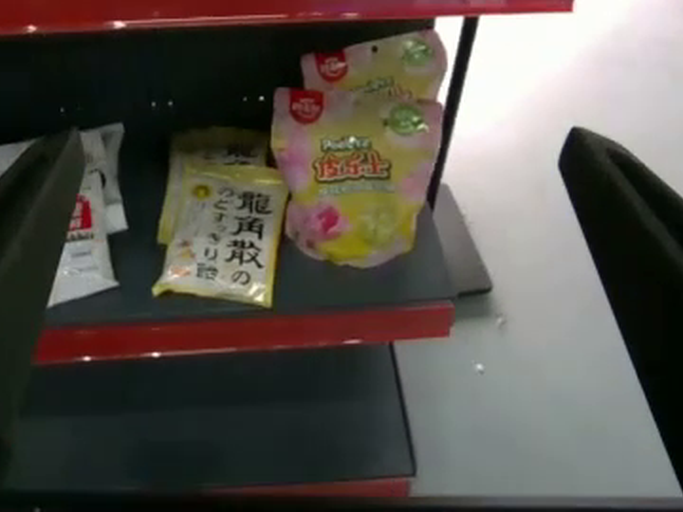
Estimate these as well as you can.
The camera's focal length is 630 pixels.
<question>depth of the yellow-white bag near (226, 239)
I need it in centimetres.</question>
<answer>about 73.2 cm</answer>
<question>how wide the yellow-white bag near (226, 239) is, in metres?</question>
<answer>about 0.121 m</answer>
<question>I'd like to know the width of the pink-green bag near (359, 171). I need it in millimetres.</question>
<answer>about 156 mm</answer>
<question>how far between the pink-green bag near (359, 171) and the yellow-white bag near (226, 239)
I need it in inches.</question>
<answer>about 7.1 in</answer>
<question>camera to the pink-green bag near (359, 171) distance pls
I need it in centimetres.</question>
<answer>about 66.3 cm</answer>
